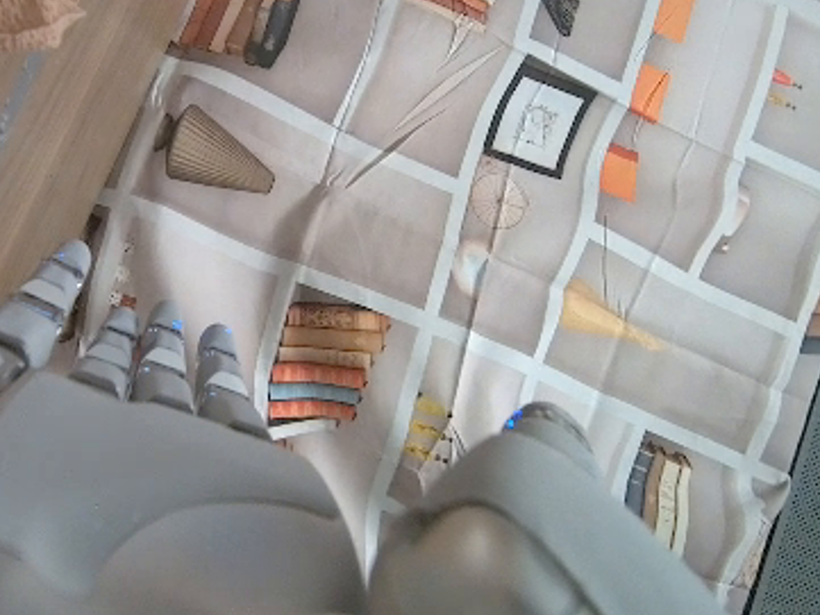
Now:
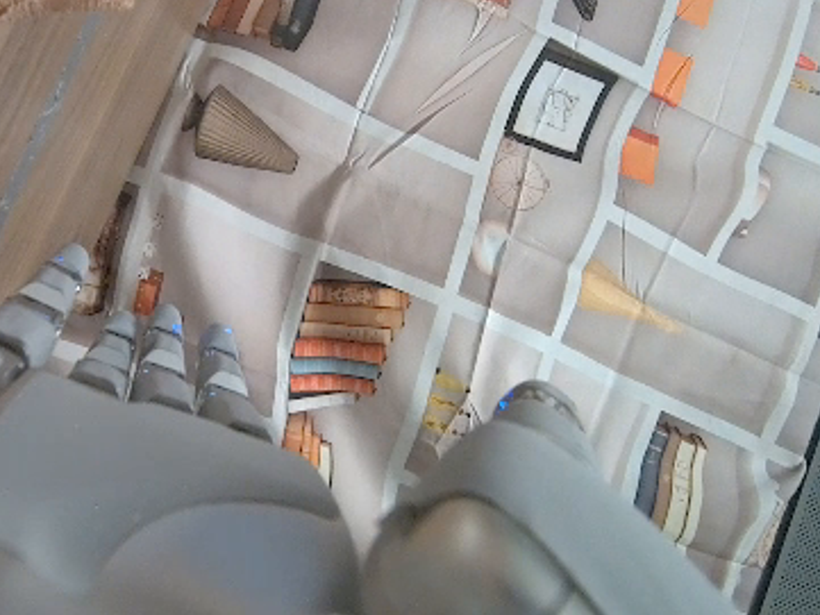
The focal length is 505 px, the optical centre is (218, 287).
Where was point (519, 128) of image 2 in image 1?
[498, 145]
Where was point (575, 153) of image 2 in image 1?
[556, 170]
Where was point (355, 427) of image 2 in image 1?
[336, 454]
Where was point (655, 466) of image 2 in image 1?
[640, 486]
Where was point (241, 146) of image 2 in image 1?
[216, 166]
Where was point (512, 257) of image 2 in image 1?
[493, 277]
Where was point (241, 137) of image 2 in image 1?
[216, 157]
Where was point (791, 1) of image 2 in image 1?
[766, 16]
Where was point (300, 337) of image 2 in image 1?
[279, 361]
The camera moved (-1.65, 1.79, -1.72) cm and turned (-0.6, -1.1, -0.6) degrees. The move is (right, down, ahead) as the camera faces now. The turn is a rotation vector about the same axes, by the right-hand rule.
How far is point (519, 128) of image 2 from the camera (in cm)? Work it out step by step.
In image 1: (498, 145)
Lens distortion: small, but non-square pixels can throw off triangulation
Depth ≈ 58.4 cm
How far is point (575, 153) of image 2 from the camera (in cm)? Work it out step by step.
In image 1: (556, 170)
Lens distortion: small, but non-square pixels can throw off triangulation
Depth ≈ 58.5 cm
